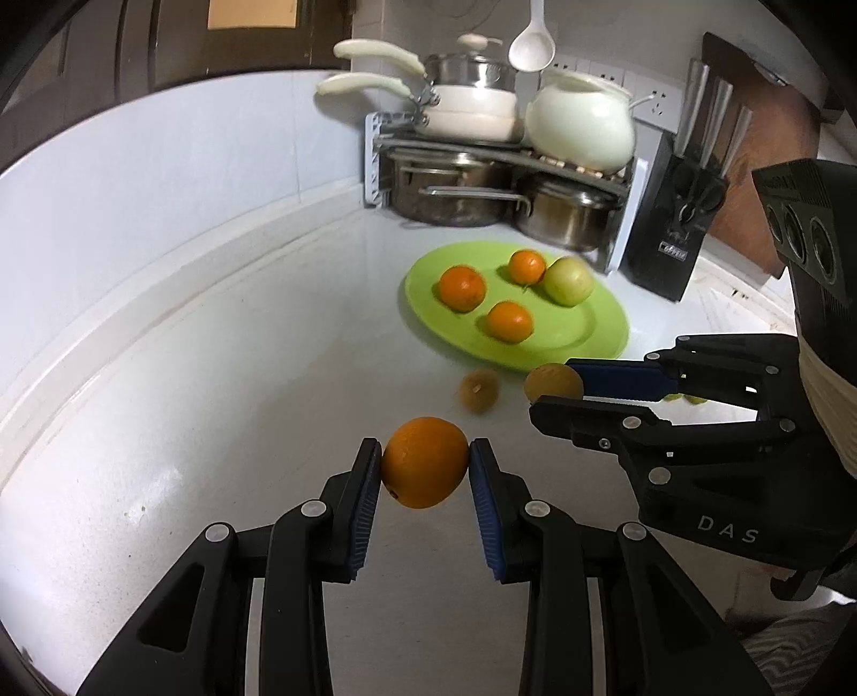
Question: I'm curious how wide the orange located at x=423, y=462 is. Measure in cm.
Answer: ~2.9 cm

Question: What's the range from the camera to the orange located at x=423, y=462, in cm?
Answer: ~10.8 cm

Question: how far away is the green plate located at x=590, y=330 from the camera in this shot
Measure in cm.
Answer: ~28.1 cm

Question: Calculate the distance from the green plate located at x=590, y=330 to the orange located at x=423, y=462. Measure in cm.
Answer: ~24.2 cm

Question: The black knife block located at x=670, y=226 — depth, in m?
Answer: ~0.314 m

